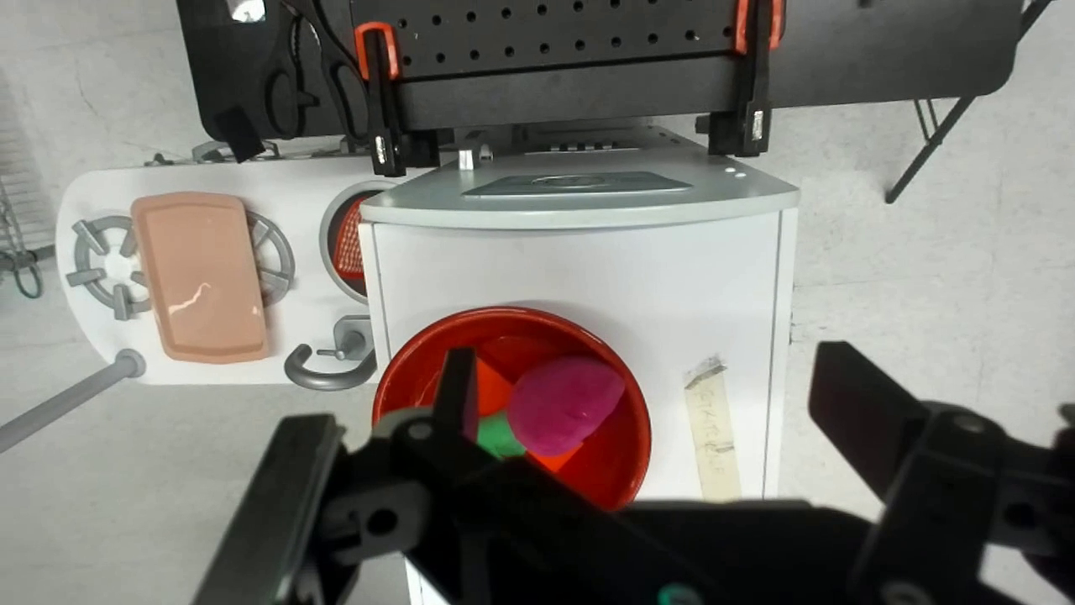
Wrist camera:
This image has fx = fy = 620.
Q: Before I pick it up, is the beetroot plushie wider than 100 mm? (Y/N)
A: N.
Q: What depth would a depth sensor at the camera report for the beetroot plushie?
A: Roughly 327 mm.
